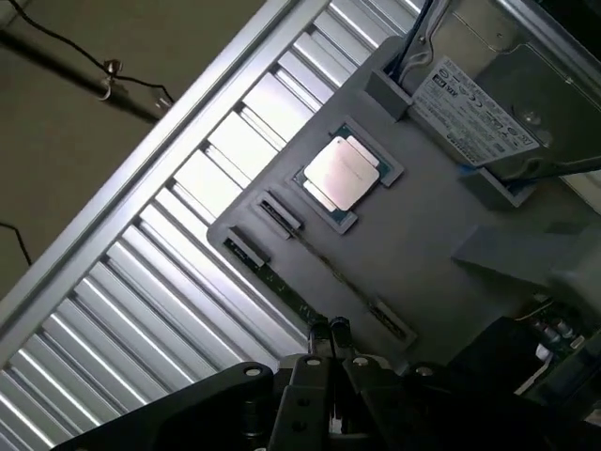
**Question:** teleop here, will the processor fit between the pads at 7 centimeters open? Reply YES or NO.
**Answer:** YES

**Question:** Which one is closer up, the processor or the hard drive? Reply in plain English.
**Answer:** Should be the hard drive.

**Question:** Depth reading at the ram? Roughly is fine. Reply in plain English.
**Answer:** 26 centimeters.

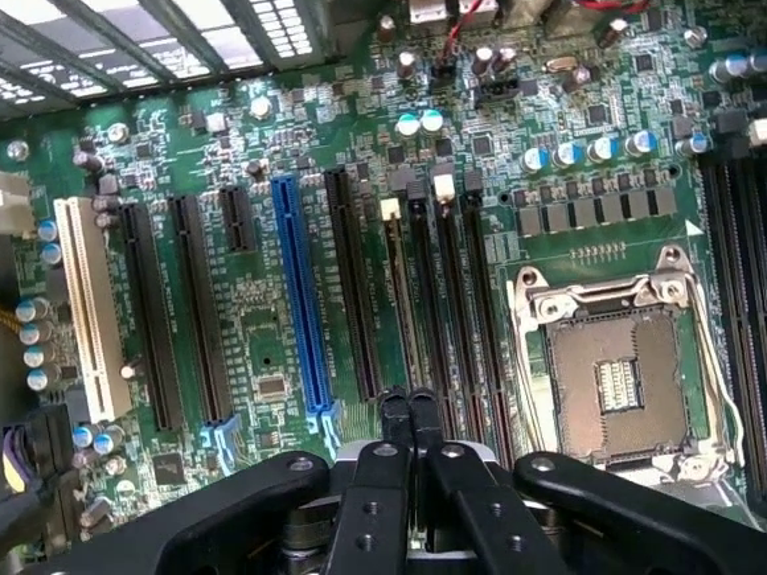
**Question:** teleop here, will the bare CPU socket fit between the pads at 2.2 centimeters open? Reply YES or NO.
**Answer:** NO

**Question:** Depth reading at the bare CPU socket? Roughly is fine. Reply in plain English.
**Answer:** 20 centimeters.

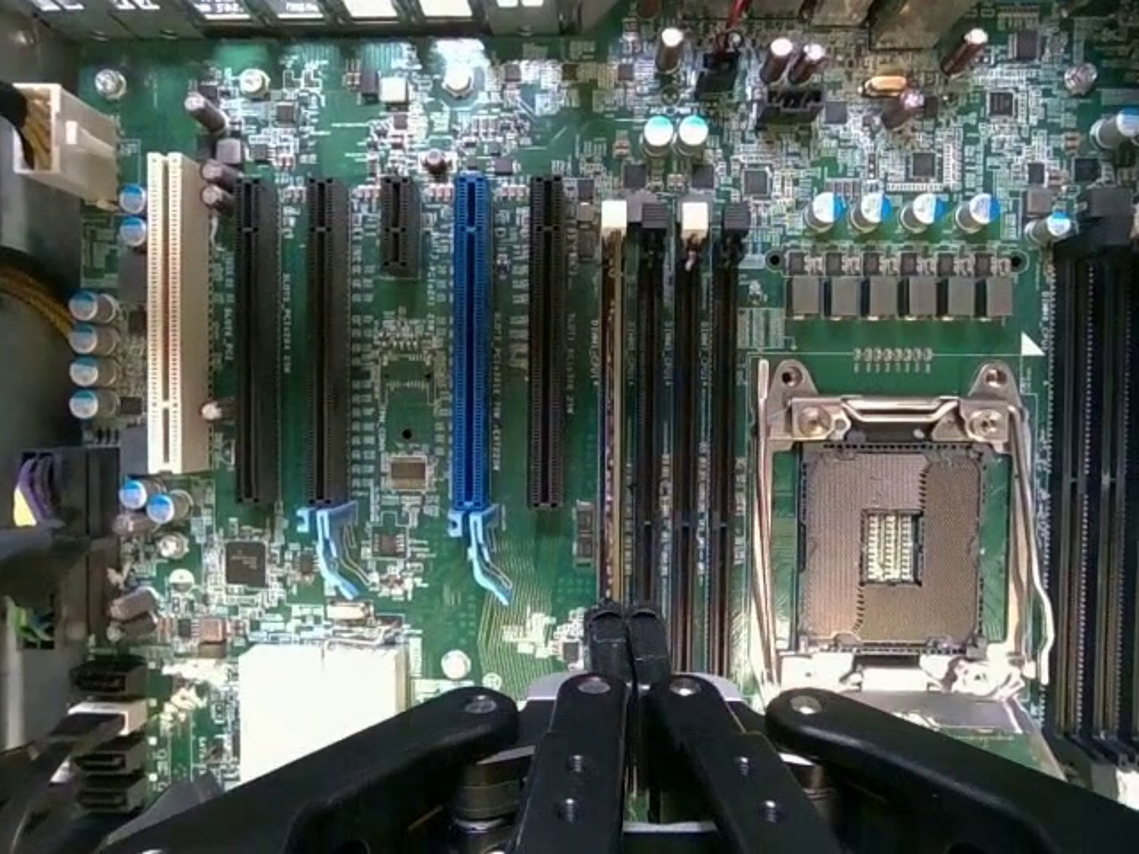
**Question:** teleop here, will the CPU socket fit between the pads at 2 centimeters open? Reply YES or NO.
**Answer:** NO

**Question:** Depth reading at the CPU socket? Roughly is fine. Reply in plain English.
**Answer:** 19 centimeters.

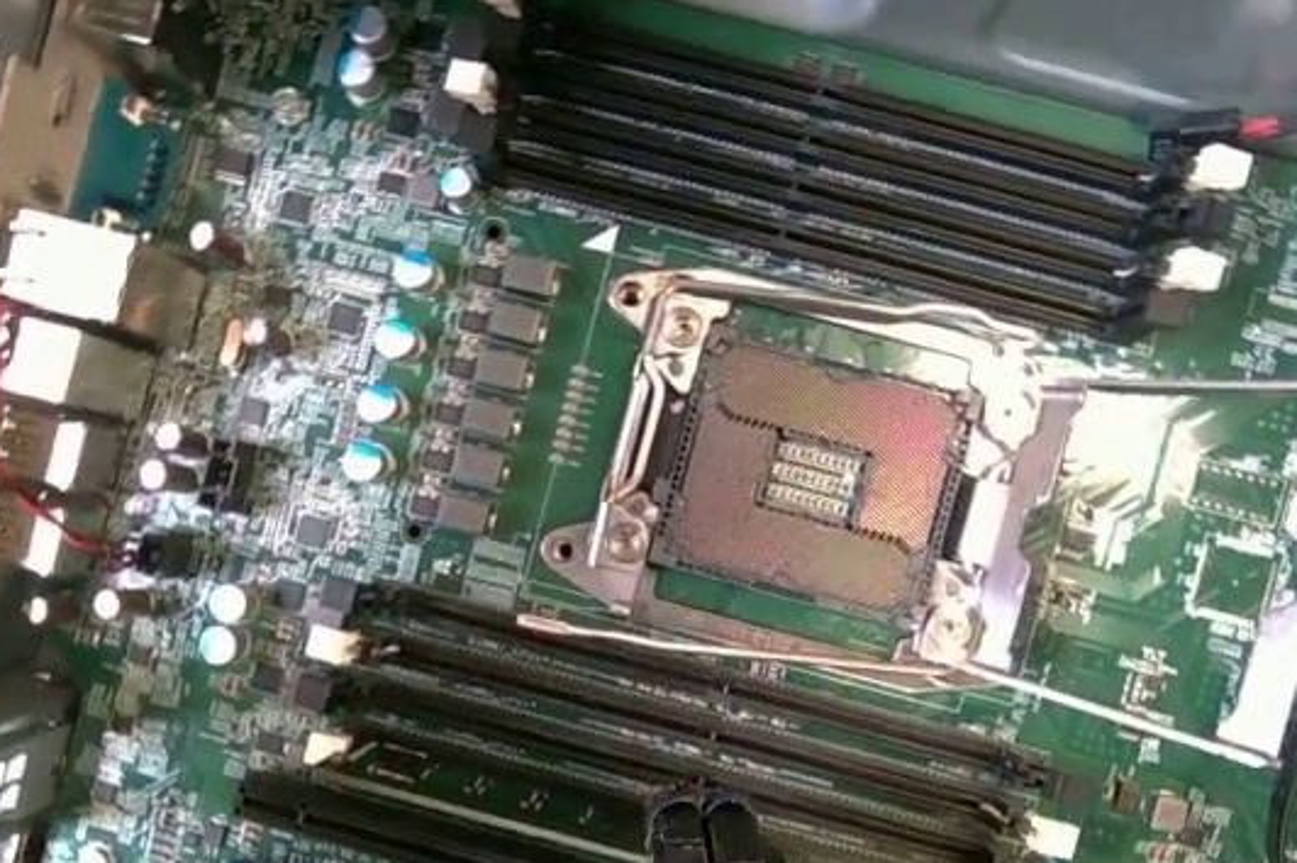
**Question:** teleop here, will the empty processor socket fit between the pads at 3 centimeters open? Reply YES or NO.
**Answer:** NO

**Question:** Depth reading at the empty processor socket? Roughly is fine. Reply in plain English.
**Answer:** 20 centimeters.

